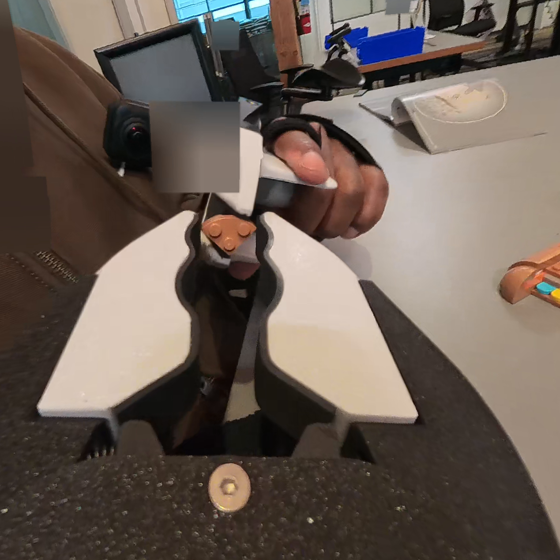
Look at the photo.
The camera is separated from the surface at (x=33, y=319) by 16 cm.
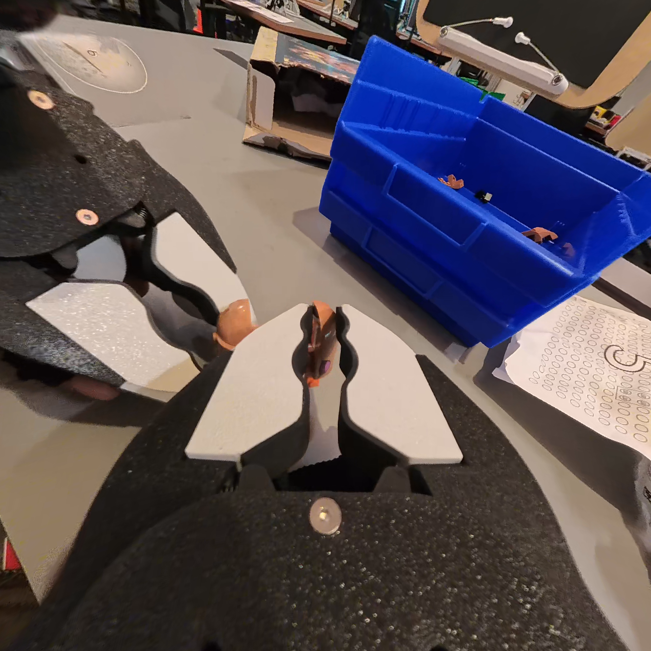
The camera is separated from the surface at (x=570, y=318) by 26 cm.
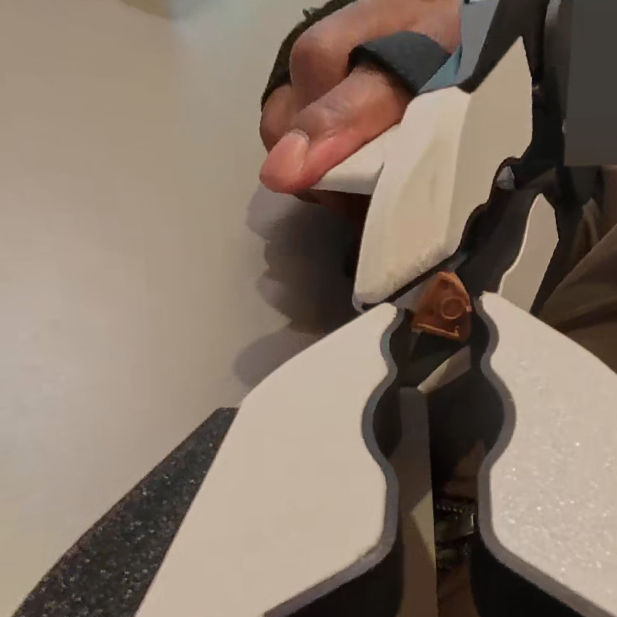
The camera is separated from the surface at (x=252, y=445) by 9 cm.
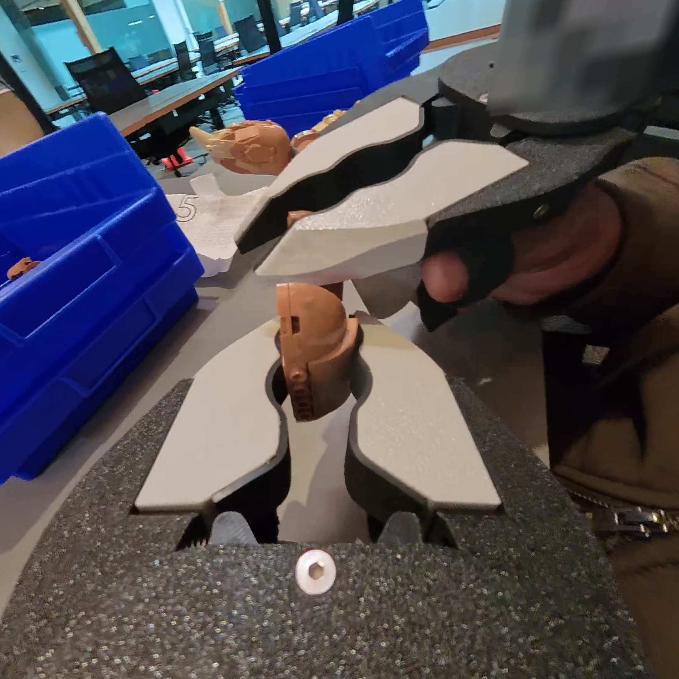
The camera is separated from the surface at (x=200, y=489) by 6 cm.
